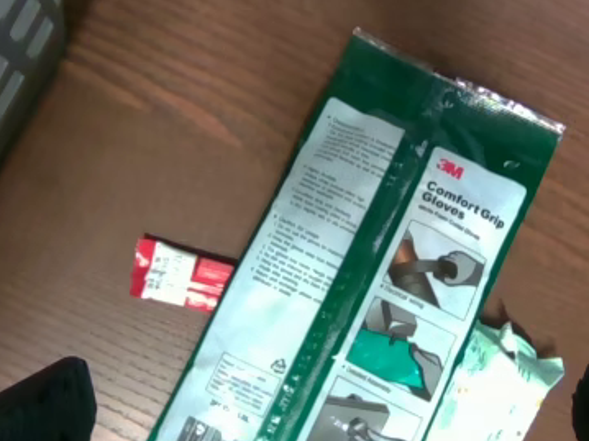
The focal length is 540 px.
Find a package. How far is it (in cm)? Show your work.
Position in the image: (299, 412)
Opposite edges: (242, 261), (457, 362)
Apparent size = sqrt((457 - 242)**2 + (362 - 261)**2) = 238 px
Actual size ~ 13.0 cm
Distance from the camera = focal length * actual size / apparent size = 540 * 13.0 / 238 = 29.5 cm
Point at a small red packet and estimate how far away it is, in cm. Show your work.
Position in the image: (182, 276)
Opposite edges: (171, 304), (187, 249)
Apparent size = sqrt((187 - 171)**2 + (304 - 249)**2) = 57 px
Actual size ~ 3.3 cm
Distance from the camera = focal length * actual size / apparent size = 540 * 3.3 / 57 = 31.3 cm
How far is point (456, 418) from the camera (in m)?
0.292
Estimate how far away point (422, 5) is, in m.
0.350
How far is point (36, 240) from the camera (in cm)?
30.4
